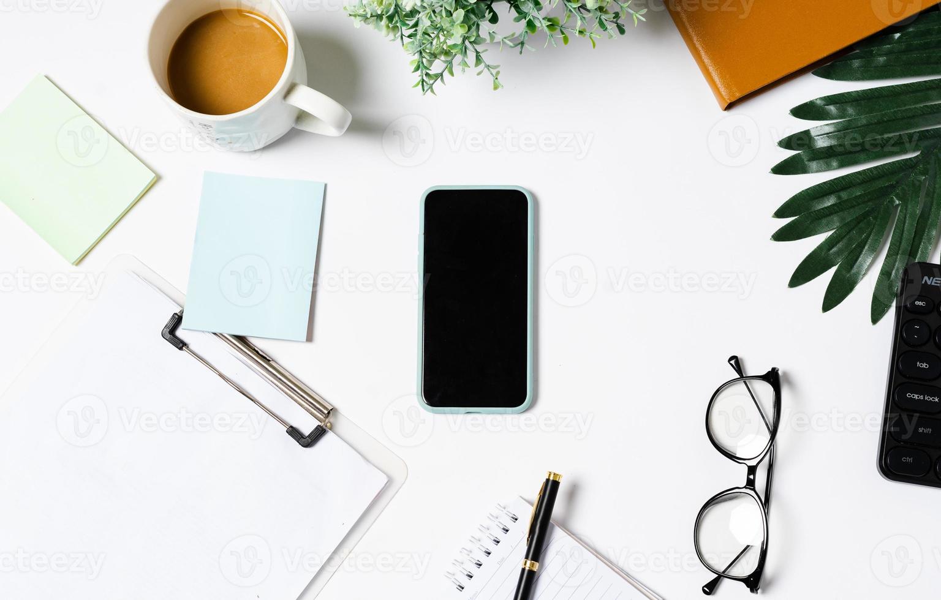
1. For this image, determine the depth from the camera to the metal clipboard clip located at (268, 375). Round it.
58cm.
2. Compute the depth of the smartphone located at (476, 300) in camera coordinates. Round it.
59cm.
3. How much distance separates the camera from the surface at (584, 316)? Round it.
59cm.
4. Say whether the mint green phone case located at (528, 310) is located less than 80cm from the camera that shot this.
Yes.
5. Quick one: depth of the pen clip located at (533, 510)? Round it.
57cm.
